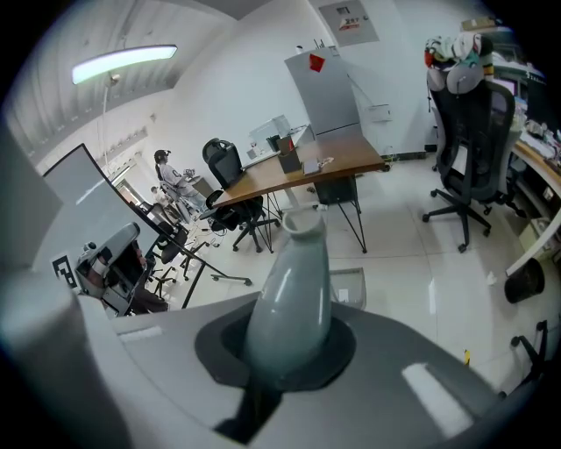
* **depth gap the spot at pixel column 195, row 235 vs the spot at pixel column 167, row 226 (meters):** 0.86
* **Euclidean the spot at pixel column 368, row 200–the spot at pixel column 243, row 128 (meters):** 2.11
* **the spot at pixel column 243, row 128 to the spot at pixel column 340, row 268 depth separation (meters):** 0.90
* **sensor-to-spot at pixel column 392, row 240 distance (meters):** 0.87
